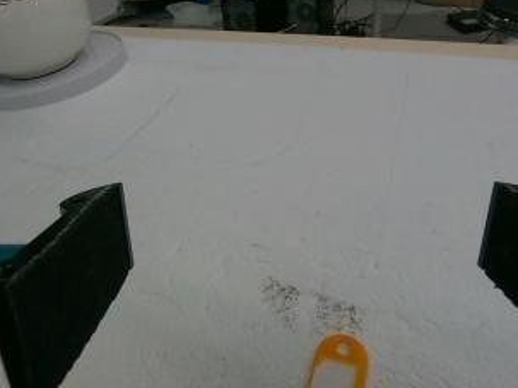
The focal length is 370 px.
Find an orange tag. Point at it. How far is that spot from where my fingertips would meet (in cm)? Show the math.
Where the fingertips would meet: pixel (294, 203), depth ≈ 11.2 cm
Orange tag: pixel (339, 371), depth ≈ 15.2 cm
Forward = object depth - fingertip depth = 15.2 - 11.2 = 4.0 cm
Right of the fingertips ≈ 2.2 cm
Down from the fingertips ≈ 7.1 cm
Total distance = √(forward² + right² + down²) = √(4.0² + 2.2² + 7.1²) = 8.4 cm
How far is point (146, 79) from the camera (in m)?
0.38
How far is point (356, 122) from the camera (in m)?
0.28
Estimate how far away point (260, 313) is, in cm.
17.7
